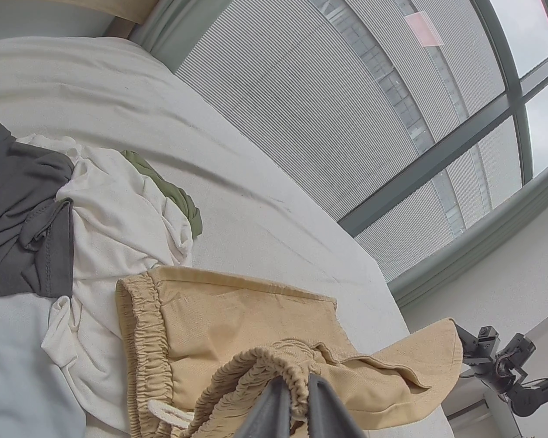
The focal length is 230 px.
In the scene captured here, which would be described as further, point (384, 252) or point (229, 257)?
point (384, 252)

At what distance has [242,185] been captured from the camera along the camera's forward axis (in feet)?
1.941

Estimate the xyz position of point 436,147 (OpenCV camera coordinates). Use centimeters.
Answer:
(103.5, -50.5, 124.5)

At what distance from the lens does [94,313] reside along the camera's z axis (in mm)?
142

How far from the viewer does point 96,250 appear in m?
0.166

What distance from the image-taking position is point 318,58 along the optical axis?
0.999 metres

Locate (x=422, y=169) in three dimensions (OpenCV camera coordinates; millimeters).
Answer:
(918, -343, 1251)

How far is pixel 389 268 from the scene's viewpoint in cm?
163.9

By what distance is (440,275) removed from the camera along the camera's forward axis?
1566mm

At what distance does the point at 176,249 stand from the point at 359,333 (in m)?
0.518

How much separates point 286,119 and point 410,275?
1468 mm

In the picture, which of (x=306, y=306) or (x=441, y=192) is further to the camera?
(x=441, y=192)

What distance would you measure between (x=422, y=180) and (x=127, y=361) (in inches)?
61.21

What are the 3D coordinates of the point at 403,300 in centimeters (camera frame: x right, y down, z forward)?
(113.9, 68.9, 168.5)

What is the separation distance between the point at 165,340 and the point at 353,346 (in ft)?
1.520

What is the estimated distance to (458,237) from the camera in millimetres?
1455

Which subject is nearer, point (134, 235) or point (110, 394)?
point (110, 394)

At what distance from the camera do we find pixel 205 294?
0.243 m

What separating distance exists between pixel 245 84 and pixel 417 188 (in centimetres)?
115.4

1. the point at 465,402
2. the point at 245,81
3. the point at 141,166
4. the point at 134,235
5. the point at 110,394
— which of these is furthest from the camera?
the point at 465,402

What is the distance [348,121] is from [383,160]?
1.147 ft

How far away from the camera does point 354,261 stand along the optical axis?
100.4 cm

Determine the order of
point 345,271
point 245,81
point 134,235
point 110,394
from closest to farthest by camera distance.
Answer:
point 110,394 → point 134,235 → point 345,271 → point 245,81
